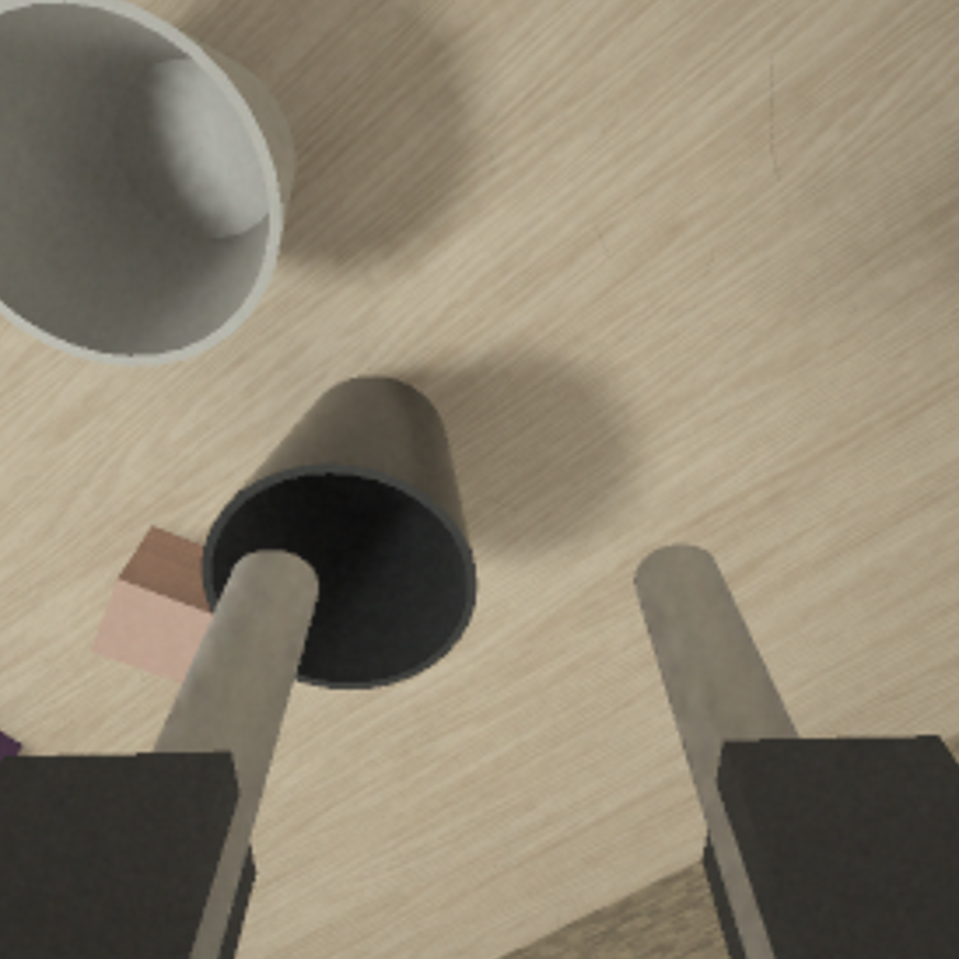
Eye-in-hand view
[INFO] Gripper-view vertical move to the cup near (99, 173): Up.
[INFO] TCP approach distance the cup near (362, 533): 177 millimetres.
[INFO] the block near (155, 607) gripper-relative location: 128 millimetres left, 120 millimetres down and 162 millimetres forward.
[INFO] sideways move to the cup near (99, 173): 122 millimetres left.
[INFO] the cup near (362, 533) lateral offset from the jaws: 46 millimetres left.
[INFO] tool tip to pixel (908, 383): 268 millimetres.
